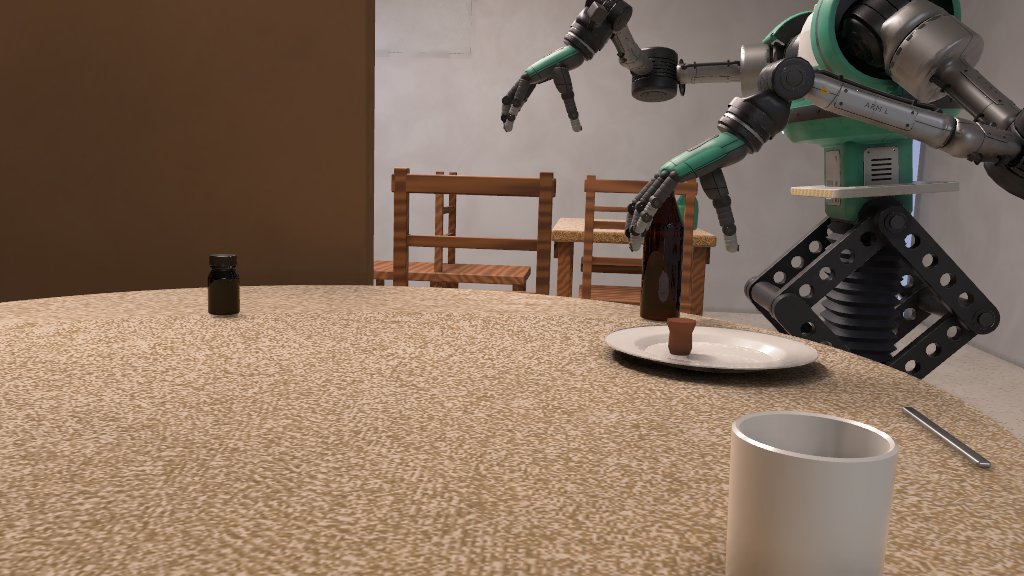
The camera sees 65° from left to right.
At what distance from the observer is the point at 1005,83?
473.7 cm

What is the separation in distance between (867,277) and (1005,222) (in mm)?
4045

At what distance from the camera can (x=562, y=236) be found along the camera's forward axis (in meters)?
3.448

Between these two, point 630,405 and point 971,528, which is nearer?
point 971,528

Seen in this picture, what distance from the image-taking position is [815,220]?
5890 mm

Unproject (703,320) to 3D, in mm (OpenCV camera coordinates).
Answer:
(309, 52, 1299)

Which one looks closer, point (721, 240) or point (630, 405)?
point (630, 405)

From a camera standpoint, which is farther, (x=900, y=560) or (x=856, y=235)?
(x=856, y=235)

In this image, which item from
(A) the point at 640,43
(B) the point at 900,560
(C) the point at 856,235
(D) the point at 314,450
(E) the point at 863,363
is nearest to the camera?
(B) the point at 900,560

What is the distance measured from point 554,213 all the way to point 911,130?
513.6 centimetres

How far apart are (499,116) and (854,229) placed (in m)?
4.884

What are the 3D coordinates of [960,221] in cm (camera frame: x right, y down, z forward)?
(291.2, -43.2, 523.3)

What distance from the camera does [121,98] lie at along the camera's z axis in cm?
166.5

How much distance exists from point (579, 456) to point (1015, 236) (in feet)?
15.831

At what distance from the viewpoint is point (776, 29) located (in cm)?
152.7

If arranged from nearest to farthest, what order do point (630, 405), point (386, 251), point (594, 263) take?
point (630, 405) < point (594, 263) < point (386, 251)

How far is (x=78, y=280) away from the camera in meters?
1.727

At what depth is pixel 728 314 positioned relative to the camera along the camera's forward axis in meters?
5.946

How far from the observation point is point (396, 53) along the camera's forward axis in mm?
6006

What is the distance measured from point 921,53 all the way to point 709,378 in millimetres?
537

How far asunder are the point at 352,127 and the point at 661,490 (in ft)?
4.026

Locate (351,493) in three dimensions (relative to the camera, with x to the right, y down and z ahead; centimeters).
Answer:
(-11.1, 14.2, 55.8)

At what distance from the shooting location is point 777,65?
2.990ft
